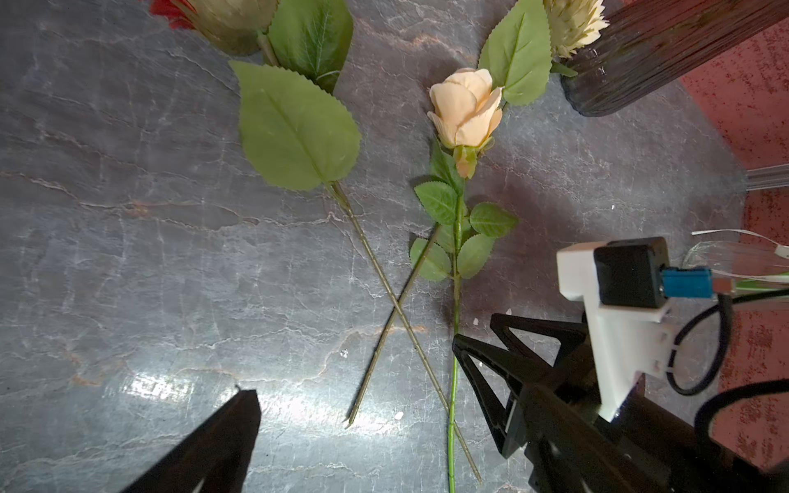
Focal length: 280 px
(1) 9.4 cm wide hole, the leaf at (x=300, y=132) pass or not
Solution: yes
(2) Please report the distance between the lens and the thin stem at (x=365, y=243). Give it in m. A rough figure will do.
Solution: 0.24
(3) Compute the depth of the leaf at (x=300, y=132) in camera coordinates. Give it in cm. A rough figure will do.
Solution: 17
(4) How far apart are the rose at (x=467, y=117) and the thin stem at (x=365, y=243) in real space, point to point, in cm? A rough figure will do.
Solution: 13
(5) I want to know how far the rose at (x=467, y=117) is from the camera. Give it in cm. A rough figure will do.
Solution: 24
